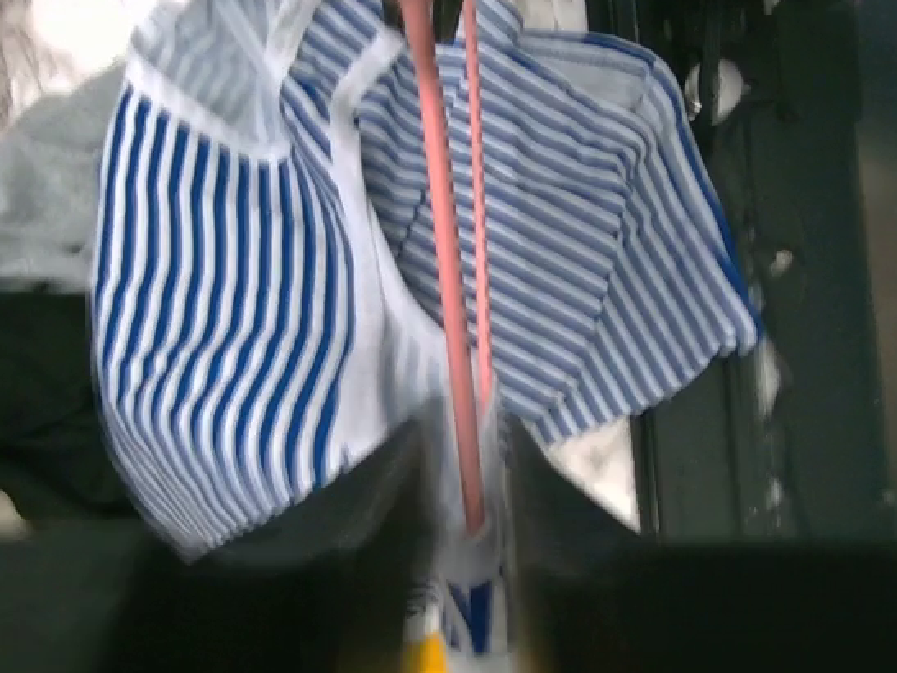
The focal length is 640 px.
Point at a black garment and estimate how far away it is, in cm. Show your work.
Position in the image: (31, 442)
Edges: (33, 292), (49, 518)
Size in the image = √((49 - 33)² + (518 - 292)²) = 227 px
True size ≈ 10.6 cm
Depth = focal length · true size / size in the image = 640 · 10.6 / 227 = 29.9 cm
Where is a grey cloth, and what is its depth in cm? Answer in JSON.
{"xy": [31, 184], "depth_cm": 31.4}
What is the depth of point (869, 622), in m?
0.030
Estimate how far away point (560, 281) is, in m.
0.305
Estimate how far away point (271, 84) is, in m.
0.298
